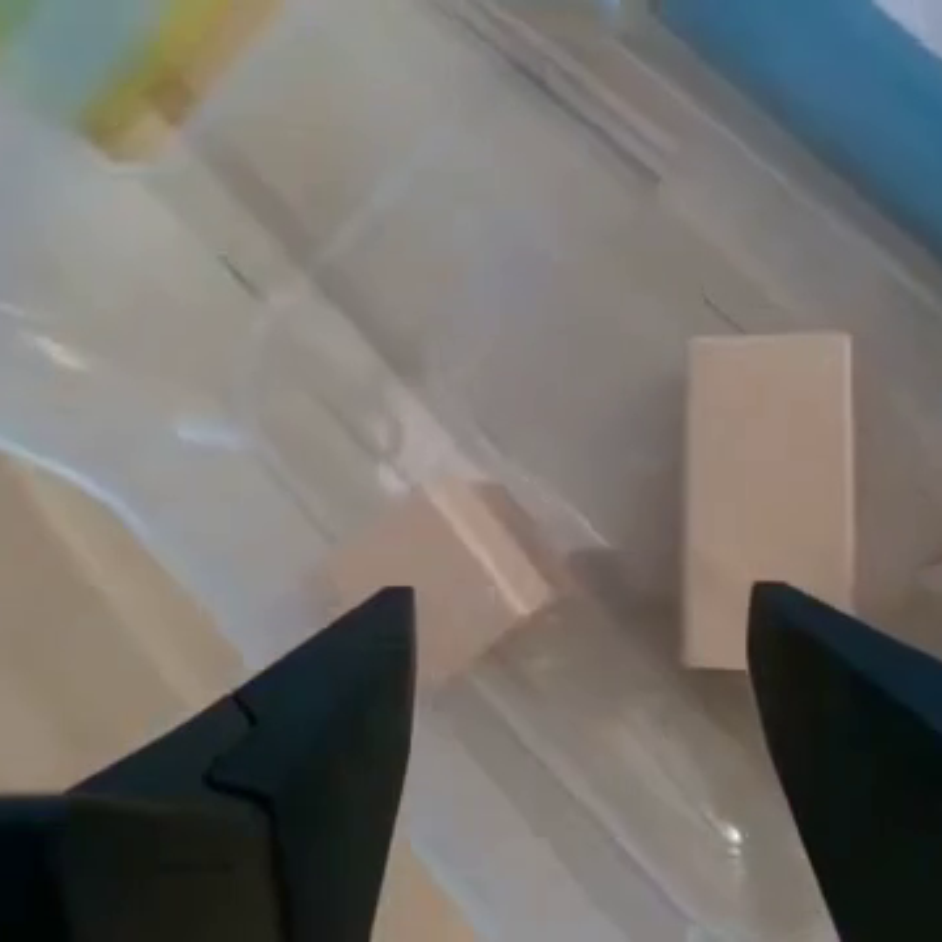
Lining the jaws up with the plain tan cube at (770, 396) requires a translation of 37 mm to the right and 14 mm up.
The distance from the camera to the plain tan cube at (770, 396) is 155 mm.
